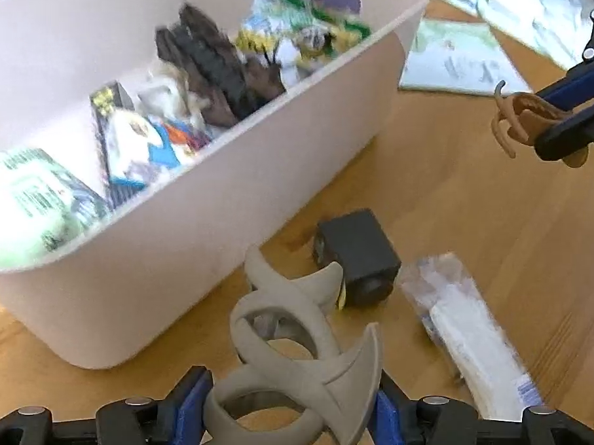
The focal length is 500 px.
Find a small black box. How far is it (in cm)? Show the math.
Location: (353, 239)
Endpoints: (335, 218), (378, 301)
Apparent span = √((378 − 335)² + (301 − 218)²) = 93 px
Real span ≈ 4.9 cm
Depth = focal length × real span / apparent span = 500 × 4.9 / 93 = 26.3 cm
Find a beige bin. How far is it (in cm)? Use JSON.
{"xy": [11, 77], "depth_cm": 26.4}
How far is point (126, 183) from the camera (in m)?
0.223
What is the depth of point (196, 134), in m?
0.259
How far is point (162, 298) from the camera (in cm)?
20.6
